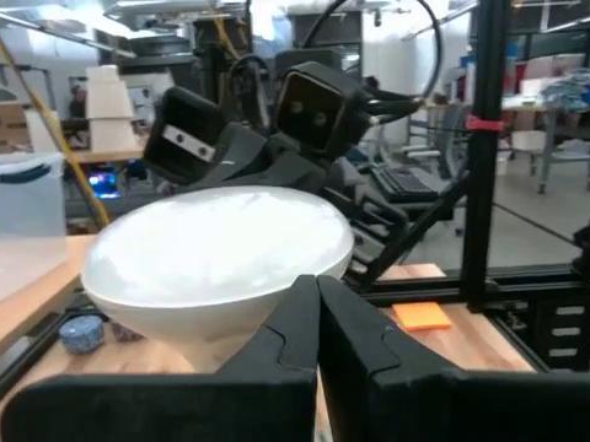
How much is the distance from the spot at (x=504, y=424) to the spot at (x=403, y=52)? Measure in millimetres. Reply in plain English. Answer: It's about 4984 mm.
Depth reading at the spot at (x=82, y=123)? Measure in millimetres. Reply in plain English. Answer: I'd say 2072 mm.
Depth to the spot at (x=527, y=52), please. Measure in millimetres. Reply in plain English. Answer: Its depth is about 4415 mm.
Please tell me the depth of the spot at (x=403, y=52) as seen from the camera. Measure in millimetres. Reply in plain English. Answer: 4482 mm from the camera.
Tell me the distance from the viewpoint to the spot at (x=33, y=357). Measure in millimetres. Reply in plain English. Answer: 559 mm or so.
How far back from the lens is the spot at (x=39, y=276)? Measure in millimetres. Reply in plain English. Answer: Estimated at 817 mm.
